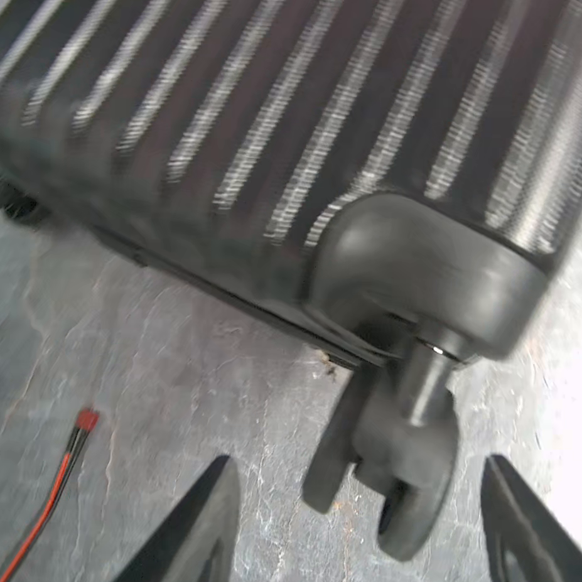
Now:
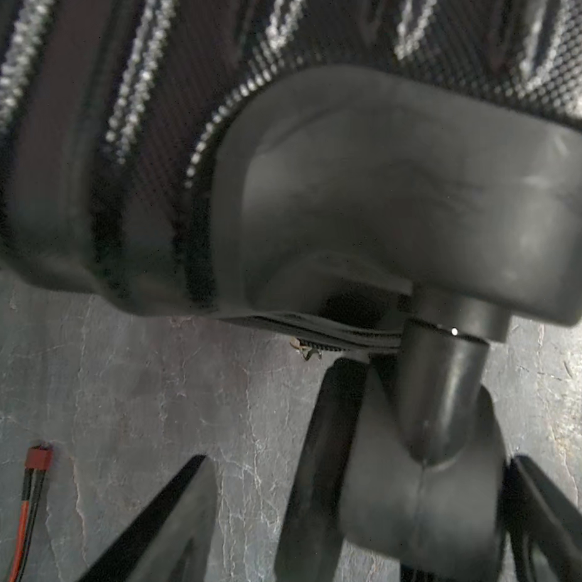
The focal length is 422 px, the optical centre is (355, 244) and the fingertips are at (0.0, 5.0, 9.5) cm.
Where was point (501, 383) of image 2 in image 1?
[479, 441]
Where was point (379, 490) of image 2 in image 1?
[378, 428]
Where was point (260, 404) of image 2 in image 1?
[275, 414]
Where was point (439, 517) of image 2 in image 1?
[412, 451]
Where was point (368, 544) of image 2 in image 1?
[367, 455]
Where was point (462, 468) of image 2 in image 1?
[431, 430]
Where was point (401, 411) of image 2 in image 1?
[399, 390]
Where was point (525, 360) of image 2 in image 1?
[503, 425]
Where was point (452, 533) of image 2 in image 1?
[418, 461]
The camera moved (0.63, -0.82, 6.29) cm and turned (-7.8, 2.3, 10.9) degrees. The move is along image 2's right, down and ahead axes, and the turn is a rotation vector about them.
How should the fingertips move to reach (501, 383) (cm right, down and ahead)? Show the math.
Match in image 1: (479, 441)
Lens distortion: small, but non-square pixels can throw off triangulation
Depth by eye ≈ 26.4 cm
Right of the camera ≈ 9.2 cm
Down from the camera ≈ 8.2 cm
From the fingertips = (right, down, depth) − fingertips = (9.2, 8.2, 26.4) − (0.0, 5.0, 9.5) = (9.2, 3.2, 16.9) cm
Between the fingers? no
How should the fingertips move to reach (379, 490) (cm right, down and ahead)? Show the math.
Match in image 1: (378, 428)
Lens distortion: small
With the camera's turn undone = (378, 428) rotated by (7.8, -2.3, -10.9) degrees = (388, 357)
Parallax in y = 357 − 490 = -133 px
Pixels from centre = 357 − 244 = 113 px
Depth = (focal length × move down − pixels from centre × move ahead) ÷ parallax = (422 × (-0.82) − 113 × 6.29) ÷ (-133) = (-346.04 − 710.77) ÷ (-133) = -1056.81 ÷ (-133) = 7.9 cm
Right of the camera ≈ 0.5 cm
Down from the camera ≈ 4.4 cm
From the fingertips = (right, down, depth) − fingertips = (0.5, 4.4, 7.9) − (0.0, 5.0, 9.5) = (0.5, -0.6, -1.6) cm
Between the fingers? maybe
